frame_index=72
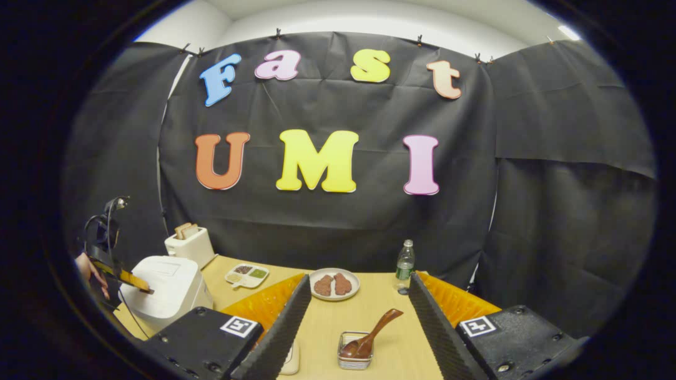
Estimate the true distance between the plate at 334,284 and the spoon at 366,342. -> 38 cm
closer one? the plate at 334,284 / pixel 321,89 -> the plate at 334,284
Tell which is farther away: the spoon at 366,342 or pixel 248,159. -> pixel 248,159
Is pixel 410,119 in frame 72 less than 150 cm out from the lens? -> yes
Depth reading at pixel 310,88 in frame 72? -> 87 cm
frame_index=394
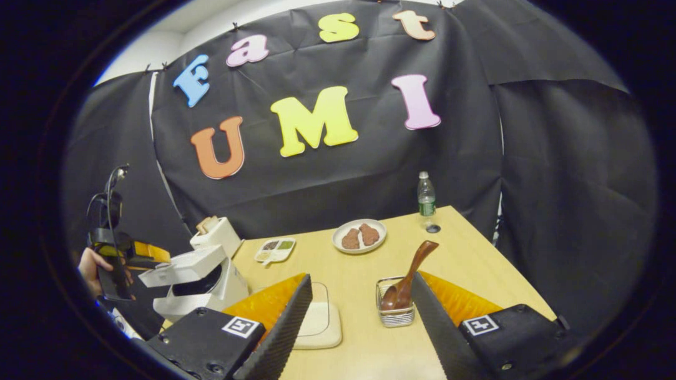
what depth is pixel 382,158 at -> 85 cm
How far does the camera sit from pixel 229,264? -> 46 cm
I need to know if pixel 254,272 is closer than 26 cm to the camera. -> no
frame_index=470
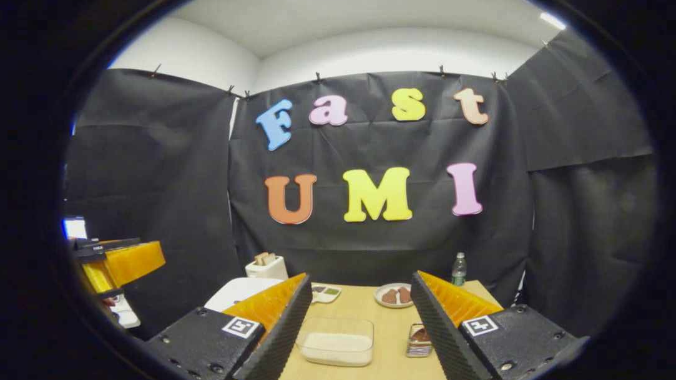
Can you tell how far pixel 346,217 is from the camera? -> 106 cm
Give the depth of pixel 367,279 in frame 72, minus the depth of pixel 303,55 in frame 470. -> -71 cm
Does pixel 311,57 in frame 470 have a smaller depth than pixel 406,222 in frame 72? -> no
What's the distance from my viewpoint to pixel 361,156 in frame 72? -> 89 cm
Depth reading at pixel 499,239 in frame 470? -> 79 cm
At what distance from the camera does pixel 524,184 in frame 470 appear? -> 77 cm
